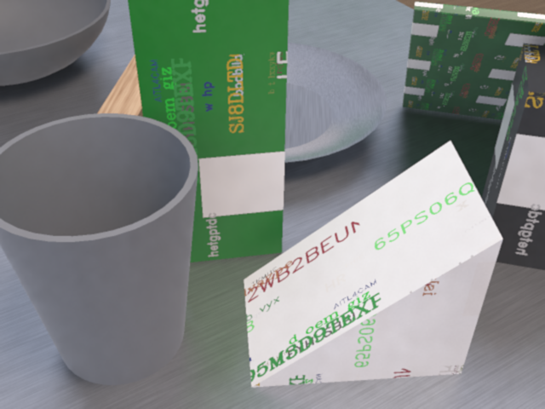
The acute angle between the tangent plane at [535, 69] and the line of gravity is 90°.
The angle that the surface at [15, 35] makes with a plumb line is 83°.
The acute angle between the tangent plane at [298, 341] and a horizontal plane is 41°.
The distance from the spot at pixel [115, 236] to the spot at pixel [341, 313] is 10.9 cm.
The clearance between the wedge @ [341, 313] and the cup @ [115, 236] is 3.1 cm.
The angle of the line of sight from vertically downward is 51°.
